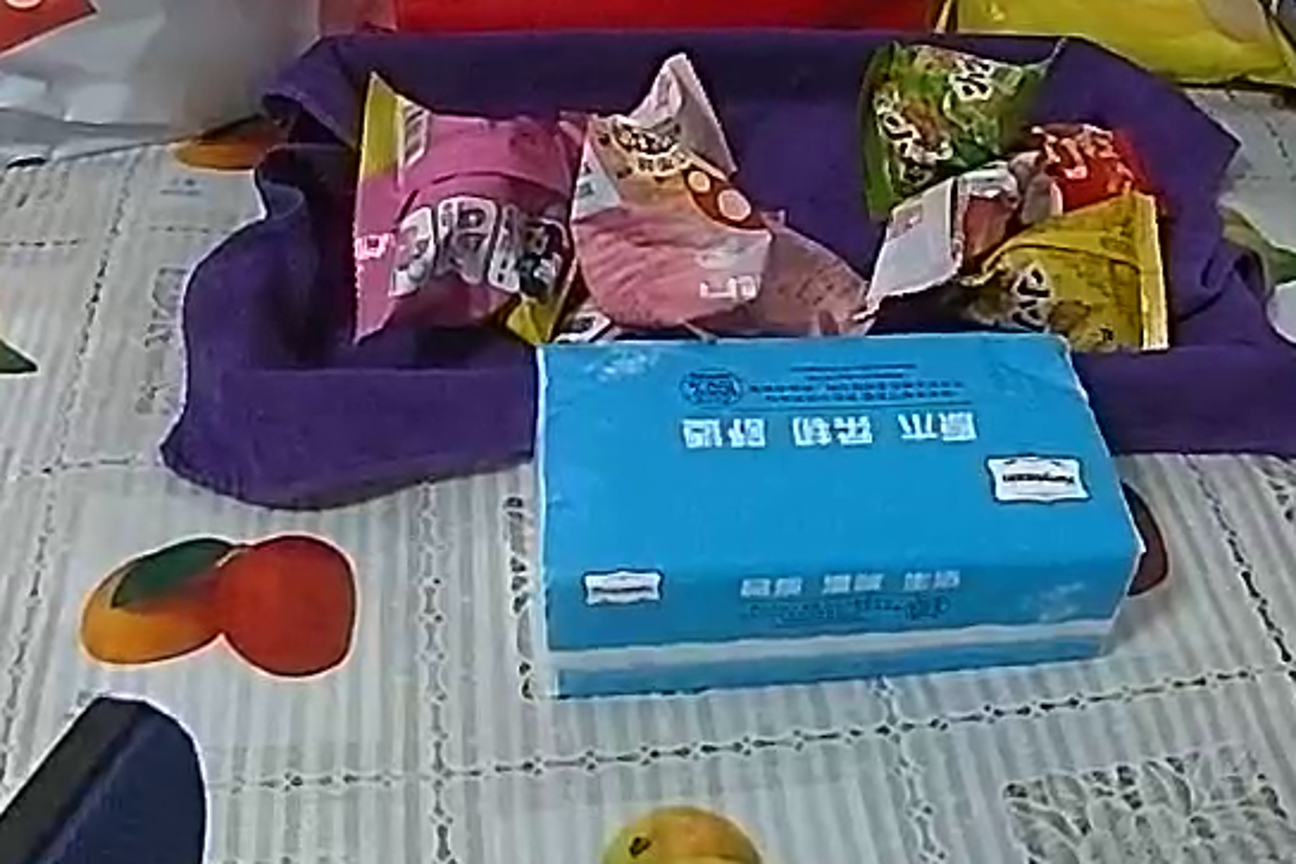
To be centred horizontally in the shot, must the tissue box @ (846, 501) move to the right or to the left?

Left

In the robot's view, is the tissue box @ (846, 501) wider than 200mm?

No

